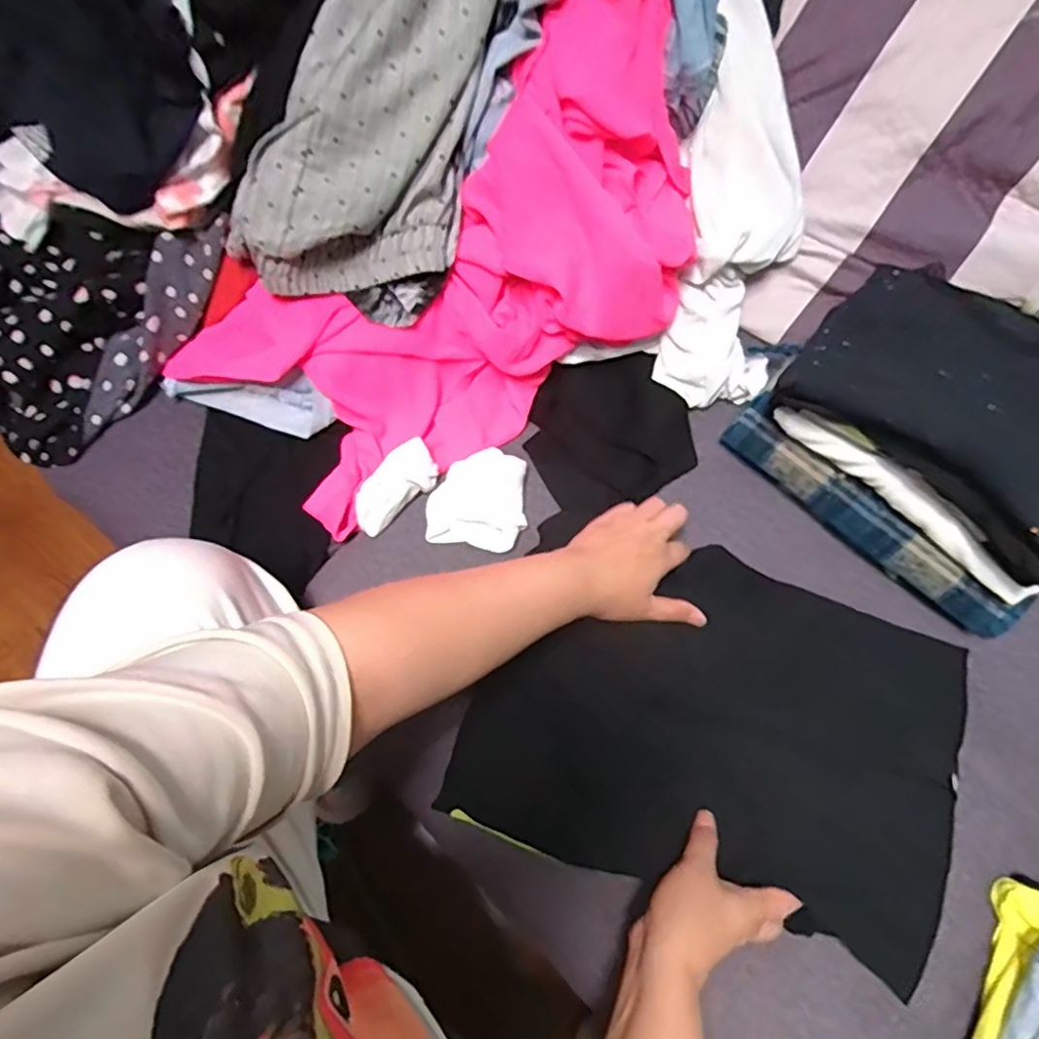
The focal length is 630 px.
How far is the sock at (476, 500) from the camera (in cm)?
63.6
